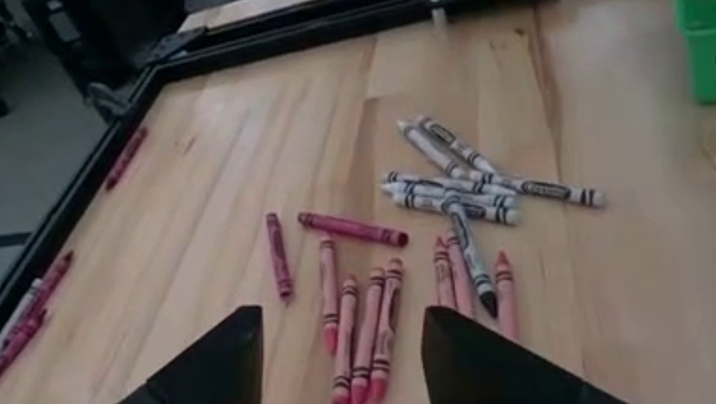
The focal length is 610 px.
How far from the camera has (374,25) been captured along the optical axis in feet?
1.96

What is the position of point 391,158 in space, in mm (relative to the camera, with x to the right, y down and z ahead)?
(23, -31, 442)

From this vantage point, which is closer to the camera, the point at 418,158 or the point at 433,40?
the point at 418,158

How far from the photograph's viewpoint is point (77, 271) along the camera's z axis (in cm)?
45.5

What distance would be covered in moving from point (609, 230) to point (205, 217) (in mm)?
278

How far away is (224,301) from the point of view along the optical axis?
38.2cm

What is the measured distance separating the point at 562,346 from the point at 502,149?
0.16 m

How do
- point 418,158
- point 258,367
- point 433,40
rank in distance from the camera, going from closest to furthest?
1. point 258,367
2. point 418,158
3. point 433,40

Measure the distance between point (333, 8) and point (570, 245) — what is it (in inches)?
15.79

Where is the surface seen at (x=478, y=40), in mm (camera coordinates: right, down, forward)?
(99, -135, 530)

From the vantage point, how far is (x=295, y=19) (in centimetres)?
65.3

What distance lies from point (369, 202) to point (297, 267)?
0.222 feet

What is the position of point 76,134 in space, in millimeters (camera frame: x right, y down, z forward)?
(-1318, -318, 2742)

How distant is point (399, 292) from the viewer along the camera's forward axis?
1.138 ft

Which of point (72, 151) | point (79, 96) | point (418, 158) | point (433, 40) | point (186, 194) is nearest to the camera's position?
point (418, 158)

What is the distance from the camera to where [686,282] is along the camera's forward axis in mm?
301

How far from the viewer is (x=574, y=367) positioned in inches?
11.22

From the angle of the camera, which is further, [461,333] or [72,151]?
[72,151]

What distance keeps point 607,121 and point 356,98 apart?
200 millimetres

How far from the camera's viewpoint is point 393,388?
30.1cm

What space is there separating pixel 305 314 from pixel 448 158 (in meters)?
0.14

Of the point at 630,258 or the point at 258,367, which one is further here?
the point at 630,258

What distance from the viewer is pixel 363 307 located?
346 mm
